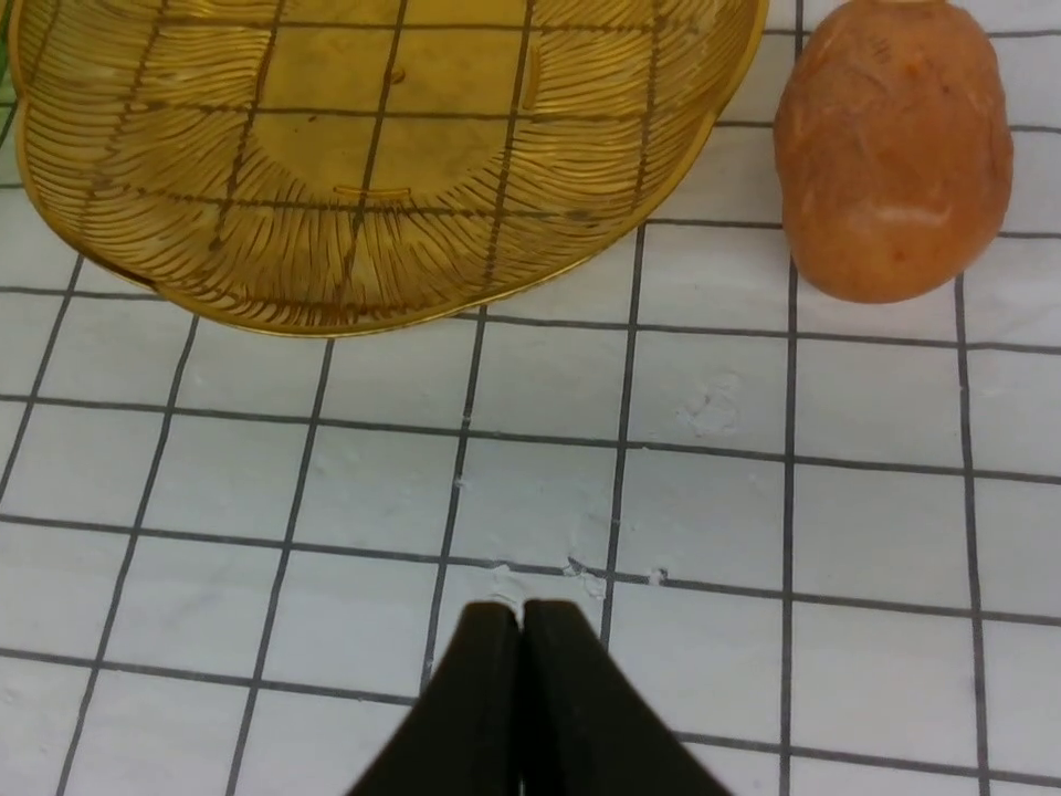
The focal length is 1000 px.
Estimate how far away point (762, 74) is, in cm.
35.1
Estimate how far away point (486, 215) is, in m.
0.34
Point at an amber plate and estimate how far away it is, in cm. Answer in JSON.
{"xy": [335, 164], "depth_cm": 35.7}
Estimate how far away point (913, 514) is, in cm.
28.4
